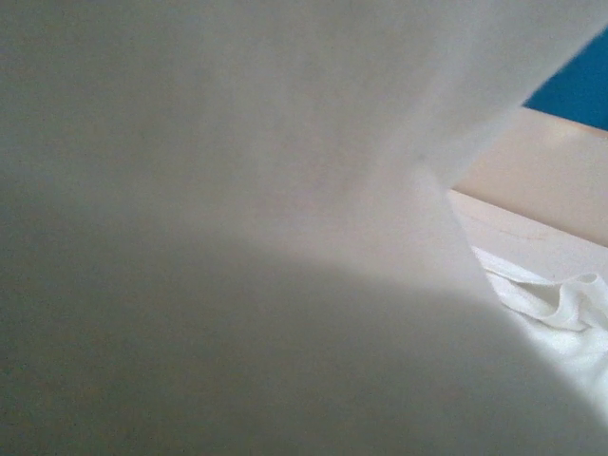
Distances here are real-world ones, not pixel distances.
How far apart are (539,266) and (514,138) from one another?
168 mm

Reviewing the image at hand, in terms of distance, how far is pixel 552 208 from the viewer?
0.478 m

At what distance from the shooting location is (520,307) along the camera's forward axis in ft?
1.093

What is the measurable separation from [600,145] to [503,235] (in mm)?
149

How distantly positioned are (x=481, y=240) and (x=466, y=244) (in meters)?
0.028

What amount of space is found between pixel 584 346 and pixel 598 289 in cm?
4.9

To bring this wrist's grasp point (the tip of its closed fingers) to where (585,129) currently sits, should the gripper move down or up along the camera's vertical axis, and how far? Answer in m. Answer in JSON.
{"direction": "up", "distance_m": 0.147}

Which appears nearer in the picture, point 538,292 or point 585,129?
point 538,292

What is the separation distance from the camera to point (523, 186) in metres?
0.483

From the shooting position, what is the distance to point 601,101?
0.410 m

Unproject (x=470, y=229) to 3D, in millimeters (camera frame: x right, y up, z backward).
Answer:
(197, -2, -434)

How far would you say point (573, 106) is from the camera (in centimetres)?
42.3

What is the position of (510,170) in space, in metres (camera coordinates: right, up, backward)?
(0.271, 0.075, -0.481)

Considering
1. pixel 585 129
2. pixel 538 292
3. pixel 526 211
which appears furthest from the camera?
pixel 526 211

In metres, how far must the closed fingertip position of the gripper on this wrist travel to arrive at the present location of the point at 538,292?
0.349

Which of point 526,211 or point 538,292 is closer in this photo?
point 538,292

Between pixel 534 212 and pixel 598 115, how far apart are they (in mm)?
132

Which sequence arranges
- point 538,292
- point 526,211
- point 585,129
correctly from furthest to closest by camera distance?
point 526,211
point 585,129
point 538,292

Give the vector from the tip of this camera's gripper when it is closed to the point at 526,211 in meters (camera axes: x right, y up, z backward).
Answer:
(0.298, 0.056, -0.399)

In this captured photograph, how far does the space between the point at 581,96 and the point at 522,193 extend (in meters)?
0.127

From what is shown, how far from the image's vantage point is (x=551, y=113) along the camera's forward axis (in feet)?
1.428

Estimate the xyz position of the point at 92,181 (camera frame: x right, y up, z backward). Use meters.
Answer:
(-0.087, 0.019, -0.153)

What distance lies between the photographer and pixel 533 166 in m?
0.467

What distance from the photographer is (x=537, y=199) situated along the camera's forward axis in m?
0.481

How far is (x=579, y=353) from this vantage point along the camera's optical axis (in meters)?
0.298
